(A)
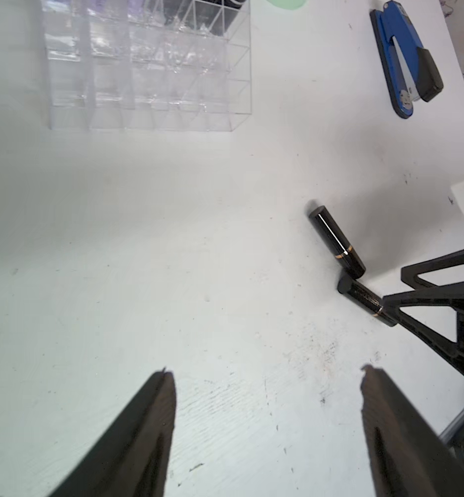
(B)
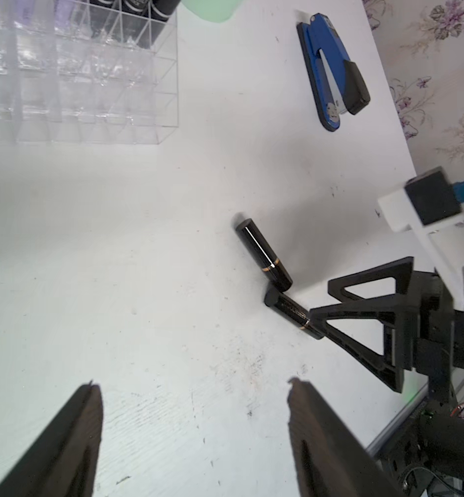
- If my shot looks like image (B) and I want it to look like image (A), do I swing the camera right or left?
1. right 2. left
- 2. left
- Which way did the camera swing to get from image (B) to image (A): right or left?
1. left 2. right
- 1. left
